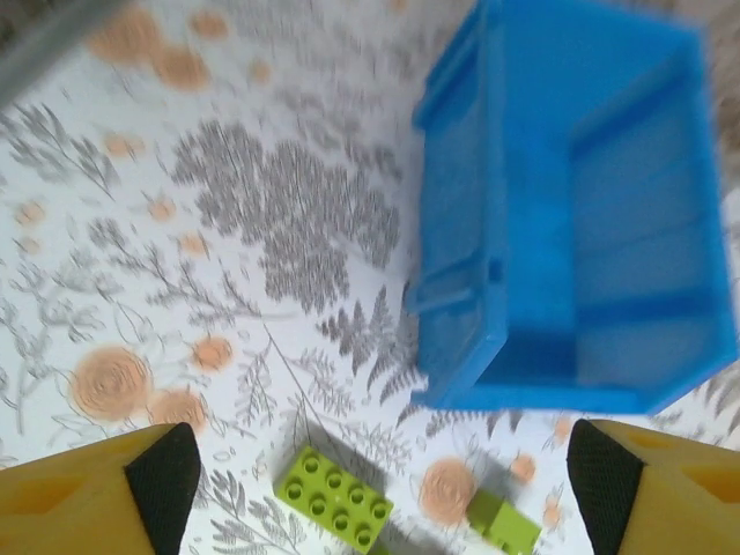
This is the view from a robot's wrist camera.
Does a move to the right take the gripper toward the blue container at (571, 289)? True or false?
True.
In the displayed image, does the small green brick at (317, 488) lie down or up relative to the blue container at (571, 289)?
Down.
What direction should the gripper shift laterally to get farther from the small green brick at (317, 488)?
Right.
